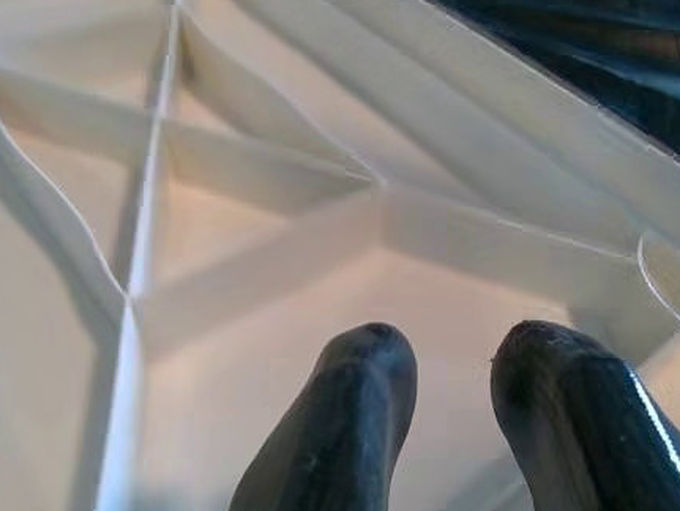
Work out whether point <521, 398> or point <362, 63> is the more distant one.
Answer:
point <362, 63>
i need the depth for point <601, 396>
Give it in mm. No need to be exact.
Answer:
67 mm
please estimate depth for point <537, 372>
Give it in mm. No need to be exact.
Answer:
81 mm
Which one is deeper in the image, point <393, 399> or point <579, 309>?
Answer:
point <579, 309>
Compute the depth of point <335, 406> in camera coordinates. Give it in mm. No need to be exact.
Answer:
72 mm
